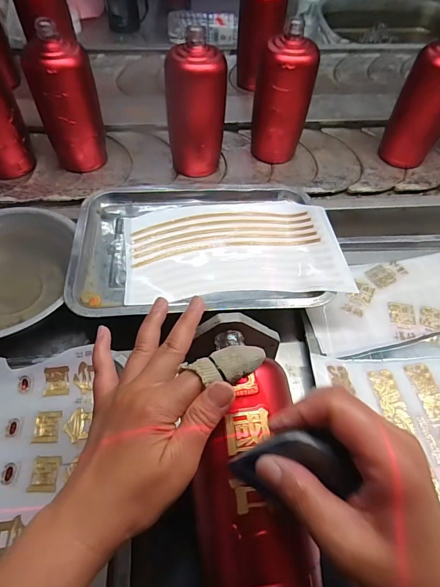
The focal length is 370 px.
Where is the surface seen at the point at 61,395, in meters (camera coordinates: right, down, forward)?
(-0.170, 0.110, 0.393)

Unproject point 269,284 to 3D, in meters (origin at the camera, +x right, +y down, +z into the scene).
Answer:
(0.058, -0.010, 0.434)

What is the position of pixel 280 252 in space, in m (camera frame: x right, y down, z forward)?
(0.075, -0.051, 0.454)

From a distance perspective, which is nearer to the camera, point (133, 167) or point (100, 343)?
point (100, 343)

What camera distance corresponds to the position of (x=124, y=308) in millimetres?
392

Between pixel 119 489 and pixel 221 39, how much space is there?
3.210 ft

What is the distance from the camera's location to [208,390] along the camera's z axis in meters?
0.242

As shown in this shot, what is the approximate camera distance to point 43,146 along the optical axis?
0.619 m

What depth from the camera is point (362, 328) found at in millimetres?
460

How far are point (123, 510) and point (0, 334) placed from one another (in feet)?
0.838

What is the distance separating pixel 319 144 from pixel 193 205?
0.971 ft

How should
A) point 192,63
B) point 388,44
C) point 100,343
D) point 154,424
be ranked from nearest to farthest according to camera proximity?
point 154,424
point 100,343
point 192,63
point 388,44

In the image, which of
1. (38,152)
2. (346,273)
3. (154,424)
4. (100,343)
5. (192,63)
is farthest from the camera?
(38,152)

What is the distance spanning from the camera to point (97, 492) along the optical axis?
0.718 feet

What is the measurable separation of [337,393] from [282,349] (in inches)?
9.51

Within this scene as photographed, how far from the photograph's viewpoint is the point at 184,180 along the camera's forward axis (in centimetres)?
58.6

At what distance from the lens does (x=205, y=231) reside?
484 mm

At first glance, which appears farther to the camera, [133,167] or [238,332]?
[133,167]

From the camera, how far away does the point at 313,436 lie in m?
0.202

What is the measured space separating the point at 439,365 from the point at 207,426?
332mm

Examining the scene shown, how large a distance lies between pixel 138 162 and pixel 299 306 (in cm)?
38.1

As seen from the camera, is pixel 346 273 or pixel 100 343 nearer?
pixel 100 343

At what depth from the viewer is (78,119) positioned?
0.519 metres
